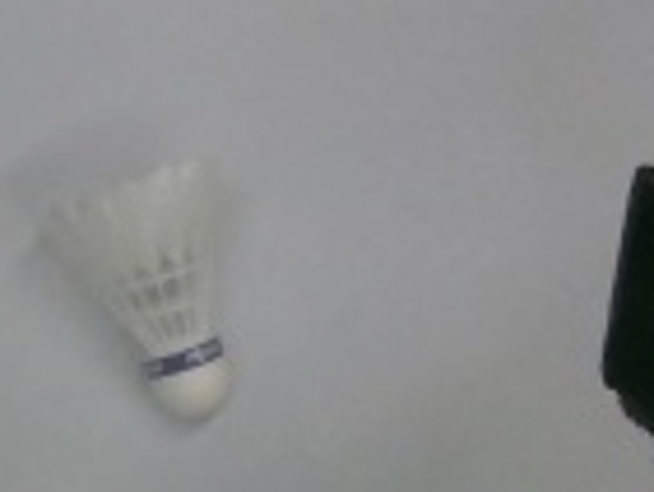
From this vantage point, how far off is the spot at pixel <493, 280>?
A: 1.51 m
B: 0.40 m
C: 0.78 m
B
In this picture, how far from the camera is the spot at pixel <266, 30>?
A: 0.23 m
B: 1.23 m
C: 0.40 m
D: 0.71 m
C
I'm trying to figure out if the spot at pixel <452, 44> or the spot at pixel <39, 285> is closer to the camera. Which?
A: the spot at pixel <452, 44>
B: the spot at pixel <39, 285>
B
